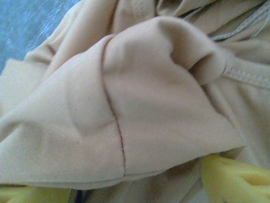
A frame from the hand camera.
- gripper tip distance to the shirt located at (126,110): 3.6 cm
